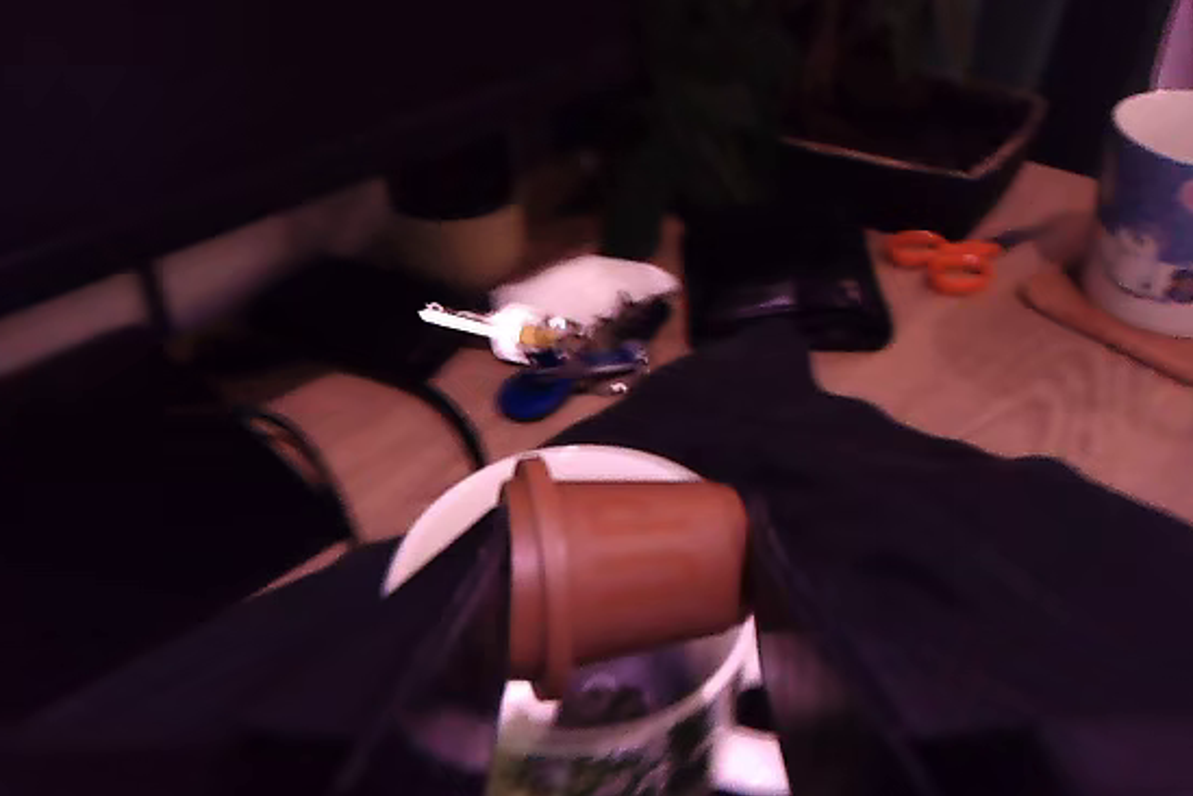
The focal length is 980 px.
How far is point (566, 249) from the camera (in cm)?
50.2
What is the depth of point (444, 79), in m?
0.338
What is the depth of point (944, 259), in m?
0.468
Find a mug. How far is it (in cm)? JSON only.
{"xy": [1176, 266], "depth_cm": 39.8}
